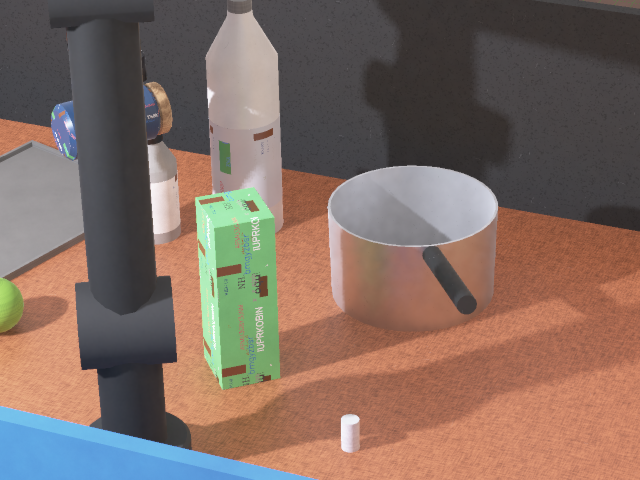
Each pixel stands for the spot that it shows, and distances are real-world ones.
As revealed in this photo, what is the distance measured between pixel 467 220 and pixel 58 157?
0.612m

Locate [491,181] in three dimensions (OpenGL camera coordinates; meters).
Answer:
(0.232, 0.079, -2.786)

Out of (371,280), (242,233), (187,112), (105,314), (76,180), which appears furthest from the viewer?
(187,112)

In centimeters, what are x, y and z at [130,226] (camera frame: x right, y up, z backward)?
(-18.4, 1.3, -200.8)

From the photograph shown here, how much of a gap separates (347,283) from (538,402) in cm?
28.3

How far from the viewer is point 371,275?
2372 mm

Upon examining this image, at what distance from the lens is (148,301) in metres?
2.056

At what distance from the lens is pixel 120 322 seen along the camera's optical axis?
2048 mm

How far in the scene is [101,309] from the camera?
204.9cm

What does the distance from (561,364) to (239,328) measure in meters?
0.369

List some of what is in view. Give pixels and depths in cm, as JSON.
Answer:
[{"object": "pot", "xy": [412, 272], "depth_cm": 235.4}, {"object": "box", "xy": [238, 287], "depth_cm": 224.0}]

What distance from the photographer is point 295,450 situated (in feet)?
7.198

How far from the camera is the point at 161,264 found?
2543 mm

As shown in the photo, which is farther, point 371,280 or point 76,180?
point 76,180

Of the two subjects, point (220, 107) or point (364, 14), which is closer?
point (220, 107)

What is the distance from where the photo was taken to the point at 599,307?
2434 millimetres

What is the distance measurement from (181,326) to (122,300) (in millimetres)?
378

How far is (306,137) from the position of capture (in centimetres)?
287.1
